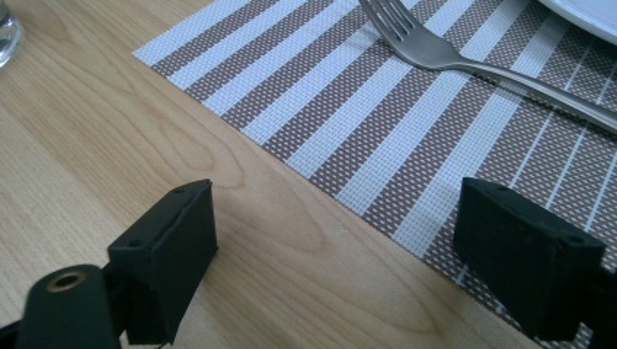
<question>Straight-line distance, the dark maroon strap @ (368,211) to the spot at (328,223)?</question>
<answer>I don't see the dark maroon strap anywhere in the frame.</answer>
<question>distance camera the striped placemat @ (379,124)</question>
<answer>5.0 inches</answer>
<question>Camera distance of the fork @ (437,50)?</question>
<answer>5.6 inches</answer>
